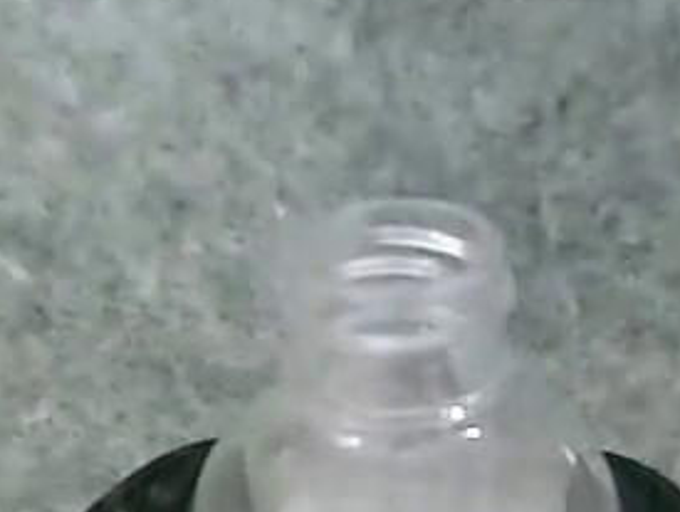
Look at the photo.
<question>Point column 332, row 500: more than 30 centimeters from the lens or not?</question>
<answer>no</answer>
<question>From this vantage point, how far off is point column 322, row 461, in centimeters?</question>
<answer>12.7</answer>
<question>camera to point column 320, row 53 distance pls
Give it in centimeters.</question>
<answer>12.4</answer>
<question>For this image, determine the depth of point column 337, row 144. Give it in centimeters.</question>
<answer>12.8</answer>
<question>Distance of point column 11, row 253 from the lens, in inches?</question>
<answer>5.5</answer>
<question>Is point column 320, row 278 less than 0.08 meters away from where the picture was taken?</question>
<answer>no</answer>
